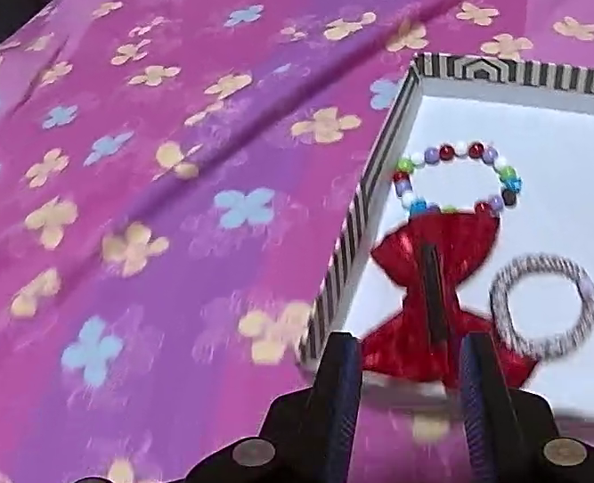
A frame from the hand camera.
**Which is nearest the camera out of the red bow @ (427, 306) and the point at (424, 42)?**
the red bow @ (427, 306)

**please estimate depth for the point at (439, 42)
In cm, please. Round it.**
~41 centimetres

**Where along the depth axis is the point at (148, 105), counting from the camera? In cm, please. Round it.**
~43 centimetres

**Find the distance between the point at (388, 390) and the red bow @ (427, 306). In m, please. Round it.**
~0.05 metres

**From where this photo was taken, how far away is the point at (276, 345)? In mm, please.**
~269 millimetres

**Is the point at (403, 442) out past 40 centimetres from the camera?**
no

